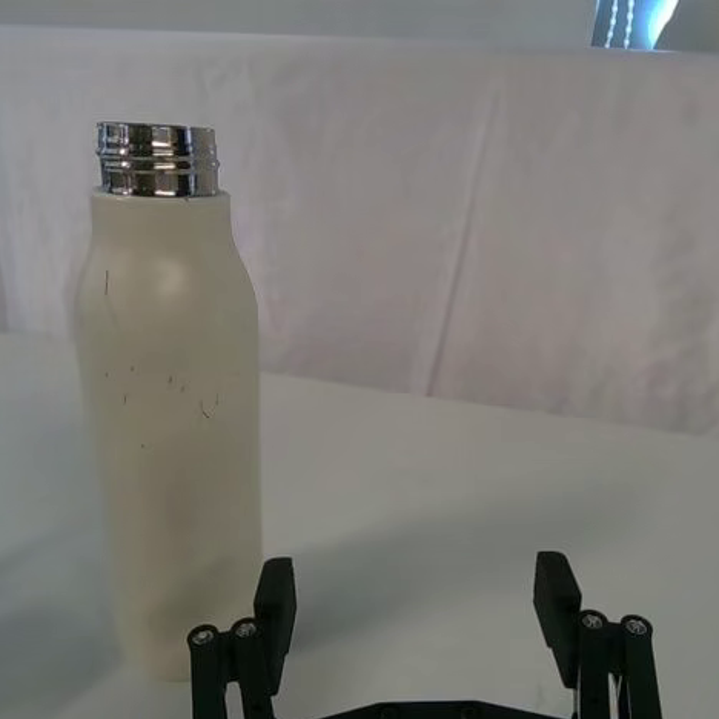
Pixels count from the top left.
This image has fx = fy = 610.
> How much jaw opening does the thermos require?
6.2 centimetres
